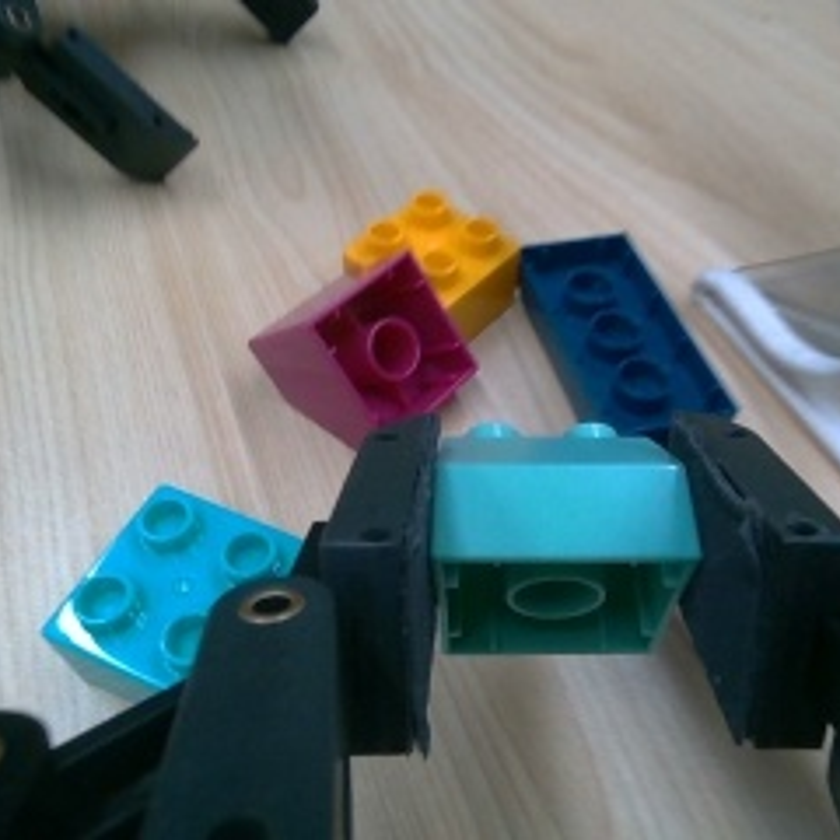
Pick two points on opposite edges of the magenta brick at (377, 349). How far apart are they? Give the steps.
Actual size ≈ 3.9 cm
Edge pixels: (292, 402), (442, 311)
Size in the image = √((442 - 292)² + (402 - 311)²) = 175 px
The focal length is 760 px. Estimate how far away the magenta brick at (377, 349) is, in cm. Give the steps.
Distance = focal length · actual size / size in the image = 760 · 3.9 / 175 = 16.9 cm
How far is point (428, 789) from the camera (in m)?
0.13
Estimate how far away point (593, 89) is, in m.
0.28
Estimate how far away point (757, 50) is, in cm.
31.2
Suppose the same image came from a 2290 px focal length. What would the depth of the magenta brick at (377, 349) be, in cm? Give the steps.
Distance = focal length · actual size / size in the image = 2290 · 3.9 / 175 = 51.0 cm
